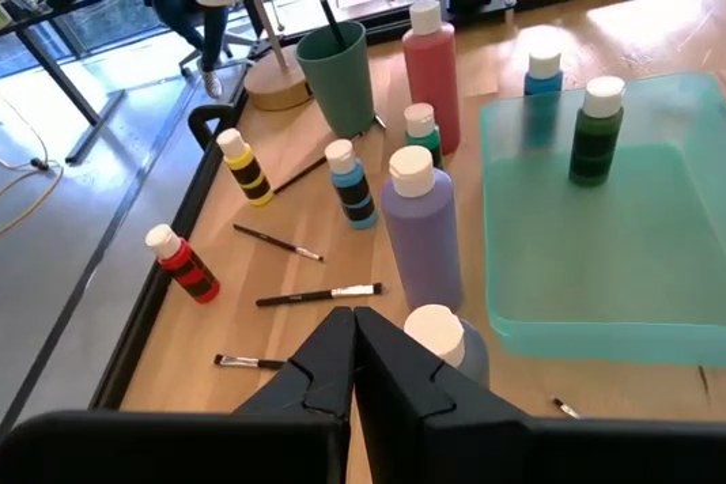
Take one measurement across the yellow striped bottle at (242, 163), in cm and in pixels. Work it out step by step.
Real size ≈ 10.0 cm
Endpoints: (225, 130), (263, 203)
Size in pixels = √((263 − 225)² + (203 − 130)²) = 82 px
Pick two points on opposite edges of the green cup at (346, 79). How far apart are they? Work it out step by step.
Real size ≈ 7.1 cm
Endpoints: (309, 84), (369, 77)
Size in pixels = √((369 − 309)² + (84 − 77)²) = 60 px
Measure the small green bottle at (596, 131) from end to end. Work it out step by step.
Real size ≈ 10.1 cm
Endpoints: (584, 185), (609, 76)
Size in pixels = √((609 − 584)² + (185 − 76)²) = 112 px
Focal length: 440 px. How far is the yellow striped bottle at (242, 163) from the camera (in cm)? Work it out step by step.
Distance from the camera = focal length × real size ÷ size in pixels = 440 × 10.0 ÷ 82 = 53.7 cm
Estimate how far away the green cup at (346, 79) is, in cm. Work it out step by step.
Distance from the camera = focal length × real size ÷ size in pixels = 440 × 7.1 ÷ 60 = 52.1 cm
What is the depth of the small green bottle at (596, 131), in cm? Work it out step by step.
Distance from the camera = focal length × real size ÷ size in pixels = 440 × 10.1 ÷ 112 = 39.7 cm
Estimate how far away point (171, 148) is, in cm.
245.9
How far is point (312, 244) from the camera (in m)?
0.49
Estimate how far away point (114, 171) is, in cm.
250.1
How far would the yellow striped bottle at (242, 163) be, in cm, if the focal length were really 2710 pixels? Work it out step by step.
Distance from the camera = focal length × real size ÷ size in pixels = 2710 × 10.0 ÷ 82 = 330.5 cm
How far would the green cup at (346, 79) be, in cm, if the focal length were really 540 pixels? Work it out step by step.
Distance from the camera = focal length × real size ÷ size in pixels = 540 × 7.1 ÷ 60 = 63.9 cm
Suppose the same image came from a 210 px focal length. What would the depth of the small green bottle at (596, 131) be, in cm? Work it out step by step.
Distance from the camera = focal length × real size ÷ size in pixels = 210 × 10.1 ÷ 112 = 18.9 cm
